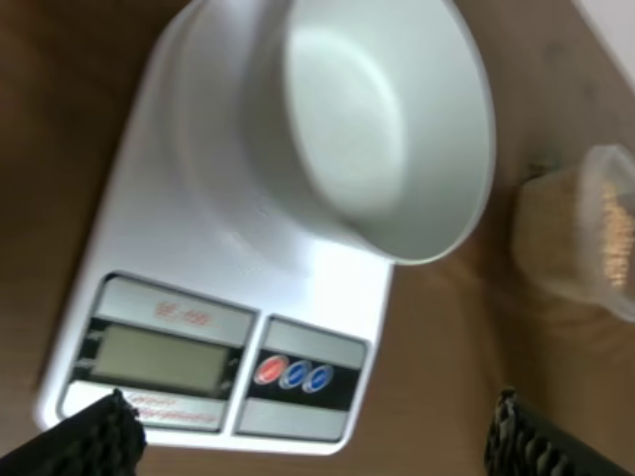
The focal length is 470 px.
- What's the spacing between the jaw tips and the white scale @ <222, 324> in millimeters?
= 112
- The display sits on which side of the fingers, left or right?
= left
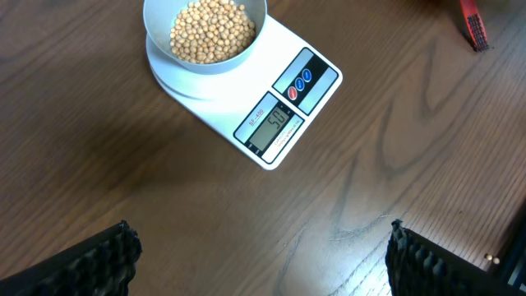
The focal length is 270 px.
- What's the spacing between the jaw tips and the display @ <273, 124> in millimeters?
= 220
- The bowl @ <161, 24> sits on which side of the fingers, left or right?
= left
